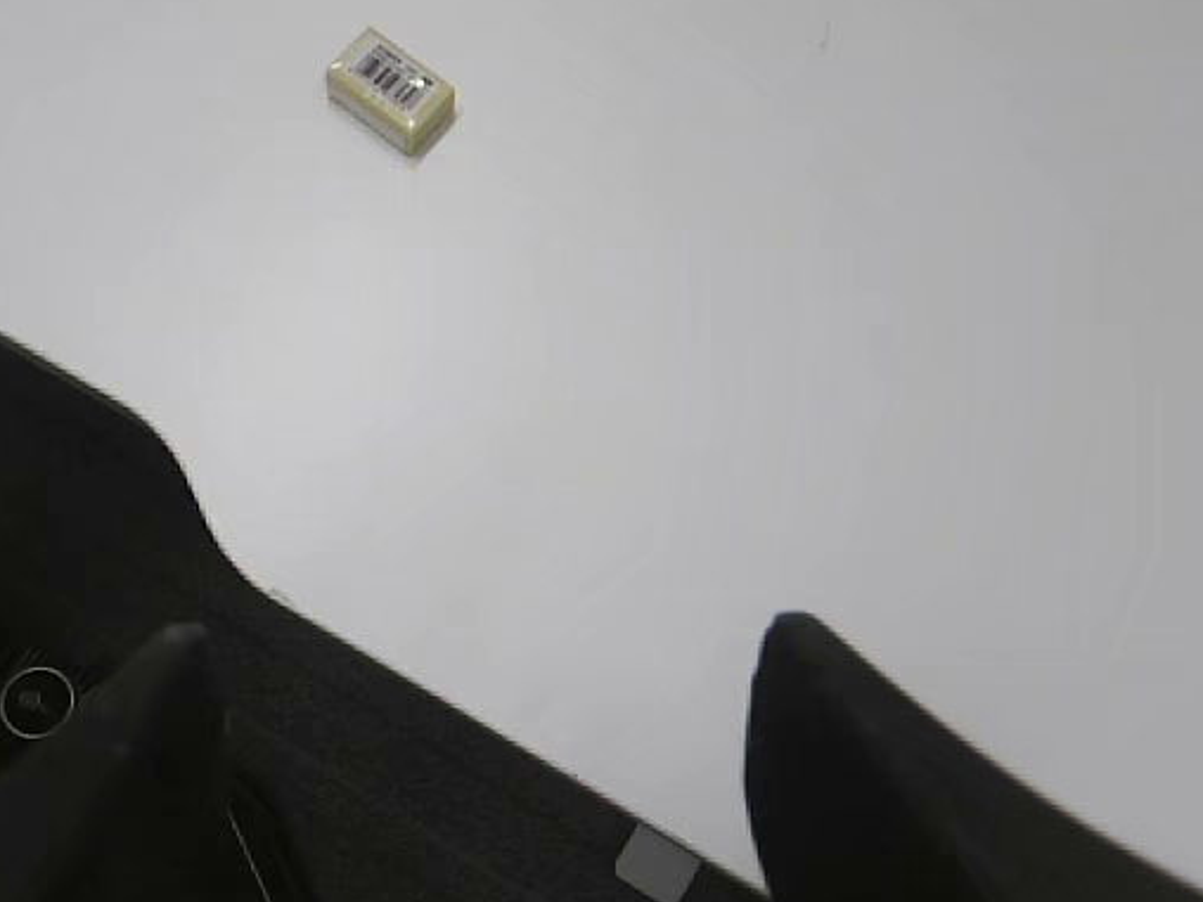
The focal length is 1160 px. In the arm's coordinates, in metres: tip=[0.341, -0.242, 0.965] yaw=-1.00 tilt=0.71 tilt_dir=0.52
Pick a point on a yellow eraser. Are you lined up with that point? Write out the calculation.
Yellow eraser: at (394, 93)
Going straight down, the gripper lands at: (438, 795)
Gap right in the image ≈ -0.018 m
Gap up in the image ≈ 0.184 m
Image right, in the arm's axes = (cos(yaw), sin(yaw)) = (cos(-1.00), sin(-1.00)) = (0.540, -0.841)
Image up, in the arm's axes = (-sin(yaw), cos(yaw)) = (0.841, 0.540)
Move = gap right · image right + gap up · image up = -0.018 · (0.540, -0.841) + 0.184 · (0.841, 0.540) = (0.145, 0.114) m
New position = tip + move = (0.341, -0.242) + (0.145, 0.114) = (0.486, -0.128) m
Length of the move = √(0.145² + 0.114²) = 0.184 m
Lined up (within 0.02 m)? 0.184 ≥ 0.02, so no
